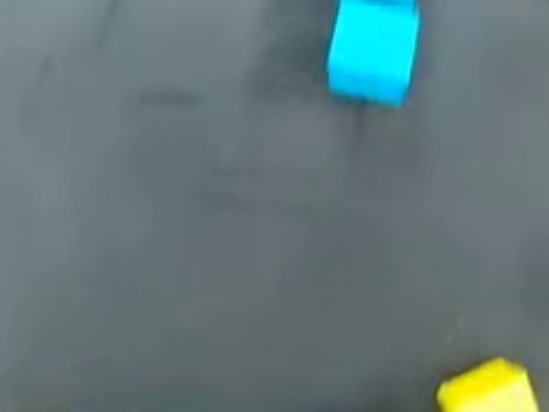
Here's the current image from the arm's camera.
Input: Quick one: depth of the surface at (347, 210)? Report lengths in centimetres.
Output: 18.0
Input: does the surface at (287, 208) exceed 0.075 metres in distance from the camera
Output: yep
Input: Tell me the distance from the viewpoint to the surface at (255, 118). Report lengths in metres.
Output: 0.190
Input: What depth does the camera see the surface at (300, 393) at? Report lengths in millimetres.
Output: 173
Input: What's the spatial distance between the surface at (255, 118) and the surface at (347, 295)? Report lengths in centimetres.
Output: 8.3
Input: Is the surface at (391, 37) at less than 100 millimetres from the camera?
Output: nope
